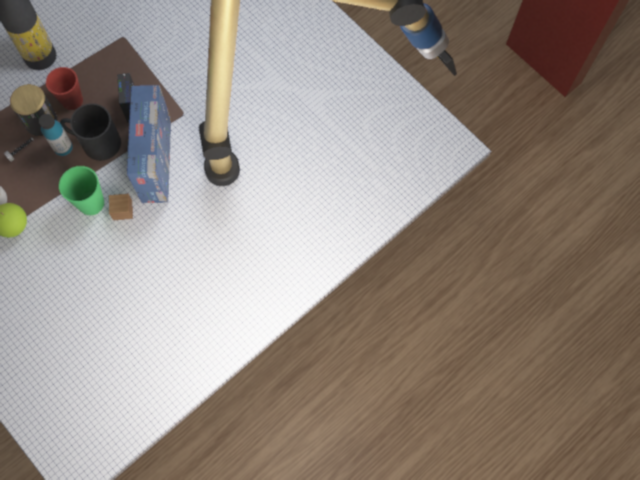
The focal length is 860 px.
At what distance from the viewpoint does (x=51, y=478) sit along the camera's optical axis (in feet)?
5.513

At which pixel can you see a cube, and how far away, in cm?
(120, 207), 182.8 cm

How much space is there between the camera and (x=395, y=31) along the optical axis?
9.862ft

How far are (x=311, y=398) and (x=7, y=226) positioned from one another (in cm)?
112.1

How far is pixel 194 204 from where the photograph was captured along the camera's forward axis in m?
1.878

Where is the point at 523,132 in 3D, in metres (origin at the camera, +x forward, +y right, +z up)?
(2.876, 0.682, 0.360)

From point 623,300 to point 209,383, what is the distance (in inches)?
59.21

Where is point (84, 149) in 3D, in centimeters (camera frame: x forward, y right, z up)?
(187.6, -51.5, 19.8)

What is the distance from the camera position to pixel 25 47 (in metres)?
1.896

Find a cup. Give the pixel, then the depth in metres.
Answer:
(81, 189), 1.861 metres

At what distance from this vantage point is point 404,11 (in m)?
1.397

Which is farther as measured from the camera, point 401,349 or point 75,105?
point 401,349

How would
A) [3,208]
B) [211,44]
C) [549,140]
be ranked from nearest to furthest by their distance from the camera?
[211,44]
[3,208]
[549,140]

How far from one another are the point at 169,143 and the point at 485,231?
1.225m

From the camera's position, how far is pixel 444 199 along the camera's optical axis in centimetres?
279.2

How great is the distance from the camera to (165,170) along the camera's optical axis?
1845 mm

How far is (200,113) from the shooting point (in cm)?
195.3

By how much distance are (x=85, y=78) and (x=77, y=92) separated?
93 millimetres

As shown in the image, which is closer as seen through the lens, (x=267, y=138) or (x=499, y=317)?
(x=267, y=138)
